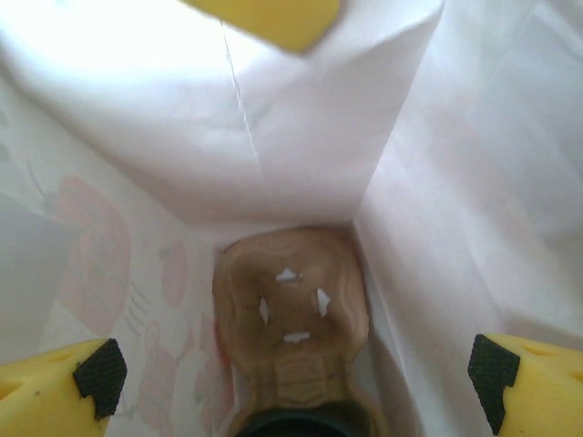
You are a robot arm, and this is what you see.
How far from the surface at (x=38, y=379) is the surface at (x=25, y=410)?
0.8 cm.
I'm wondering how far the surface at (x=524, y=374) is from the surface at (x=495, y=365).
1.0 cm.
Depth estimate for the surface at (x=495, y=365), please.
8.4 cm.
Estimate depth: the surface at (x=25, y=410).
6.1 cm.
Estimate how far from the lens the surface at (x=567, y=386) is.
6.4 cm.
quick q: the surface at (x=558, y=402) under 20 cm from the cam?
Yes.
